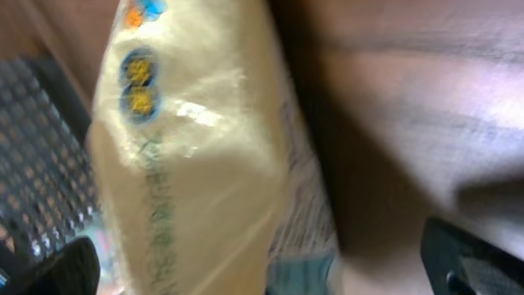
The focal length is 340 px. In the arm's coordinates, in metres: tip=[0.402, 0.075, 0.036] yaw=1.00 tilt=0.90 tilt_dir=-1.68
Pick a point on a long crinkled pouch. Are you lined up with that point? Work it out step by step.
Long crinkled pouch: at (217, 215)
Spot straight below the gripper: (356, 161)
Error right in the picture: about -0.014 m
Error up in the picture: about 0.004 m
Picture right, in the arm's axes = (cos(yaw), sin(yaw)) = (cos(1.00), sin(1.00)) = (0.540, 0.841)
Picture up, in the arm's axes = (-sin(yaw), cos(yaw)) = (-0.841, 0.540)
Move = error right * picture right + error up * picture up = -0.014 * (0.540, 0.841) + 0.004 * (-0.841, 0.540) = (-0.011, -0.010) m
New position = tip + move = (0.402, 0.075) + (-0.011, -0.010) = (0.391, 0.065) m
Distance to move = sqrt((-0.011)^2 + (-0.010)^2) = 0.015 m
Lined up (within 0.02 m)? 0.015 < 0.02, so yes
